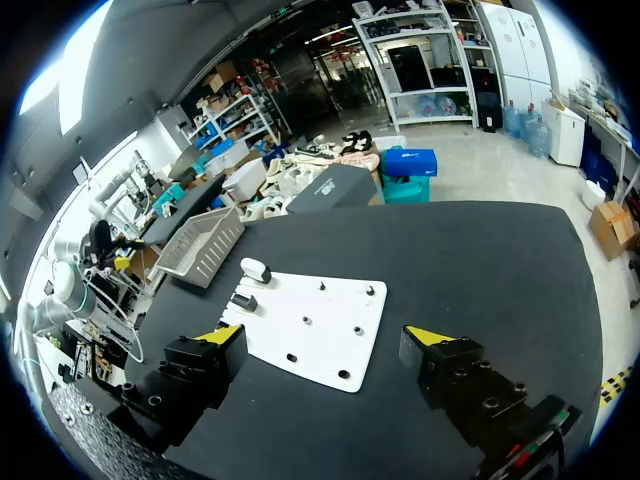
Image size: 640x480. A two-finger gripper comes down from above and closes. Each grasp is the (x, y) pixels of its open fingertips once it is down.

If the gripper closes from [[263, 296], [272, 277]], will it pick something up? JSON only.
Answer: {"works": false, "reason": "misses"}

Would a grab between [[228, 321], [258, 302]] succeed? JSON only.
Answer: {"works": false, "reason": "finger_hits_object"}

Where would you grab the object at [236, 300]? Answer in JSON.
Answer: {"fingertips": [[242, 316], [255, 294]]}

